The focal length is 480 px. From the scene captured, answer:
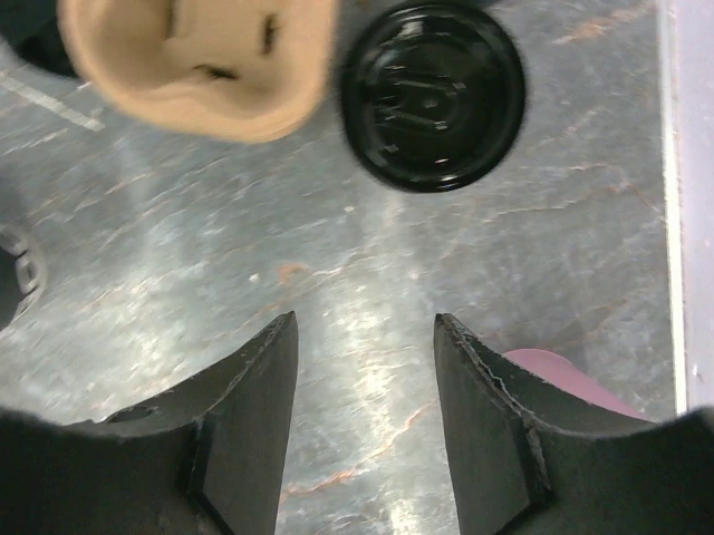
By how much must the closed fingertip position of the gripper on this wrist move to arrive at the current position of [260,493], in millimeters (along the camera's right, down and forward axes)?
(-22, 29, -52)

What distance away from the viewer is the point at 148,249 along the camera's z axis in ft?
0.961

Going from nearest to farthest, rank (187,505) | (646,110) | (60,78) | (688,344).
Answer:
1. (187,505)
2. (60,78)
3. (646,110)
4. (688,344)

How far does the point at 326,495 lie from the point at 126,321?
17.8cm

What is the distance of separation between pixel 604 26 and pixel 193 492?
13.51 inches

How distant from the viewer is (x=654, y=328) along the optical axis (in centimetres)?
33.7

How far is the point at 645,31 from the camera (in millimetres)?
298

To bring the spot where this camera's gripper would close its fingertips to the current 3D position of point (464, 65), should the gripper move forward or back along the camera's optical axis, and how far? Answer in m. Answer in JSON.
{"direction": "forward", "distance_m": 0.078}

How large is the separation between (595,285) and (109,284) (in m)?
0.315

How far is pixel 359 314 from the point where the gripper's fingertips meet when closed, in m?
0.165

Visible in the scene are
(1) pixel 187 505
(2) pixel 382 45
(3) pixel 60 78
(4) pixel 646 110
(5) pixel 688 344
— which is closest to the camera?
(1) pixel 187 505

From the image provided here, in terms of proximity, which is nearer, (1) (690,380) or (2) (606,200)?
(2) (606,200)

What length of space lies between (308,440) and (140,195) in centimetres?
19.0

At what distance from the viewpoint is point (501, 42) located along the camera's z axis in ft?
0.720

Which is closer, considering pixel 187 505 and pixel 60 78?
pixel 187 505

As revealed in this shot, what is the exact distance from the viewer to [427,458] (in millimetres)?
338

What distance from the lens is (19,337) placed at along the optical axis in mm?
295

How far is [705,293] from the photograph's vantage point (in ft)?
1.112

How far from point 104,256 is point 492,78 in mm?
240

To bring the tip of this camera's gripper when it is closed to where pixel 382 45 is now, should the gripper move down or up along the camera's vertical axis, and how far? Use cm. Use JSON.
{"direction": "up", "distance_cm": 12.0}

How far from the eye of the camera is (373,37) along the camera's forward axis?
0.221m

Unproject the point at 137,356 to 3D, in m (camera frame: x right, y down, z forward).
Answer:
(-0.137, 0.056, 0.304)

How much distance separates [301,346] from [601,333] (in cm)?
20.9

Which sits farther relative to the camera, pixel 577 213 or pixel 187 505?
pixel 577 213

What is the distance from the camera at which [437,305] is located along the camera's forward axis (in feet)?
1.042

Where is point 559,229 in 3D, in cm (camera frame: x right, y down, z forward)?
(13.5, -2.6, 31.7)

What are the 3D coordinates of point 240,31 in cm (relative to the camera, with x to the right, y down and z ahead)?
(-5.7, -11.6, 23.8)
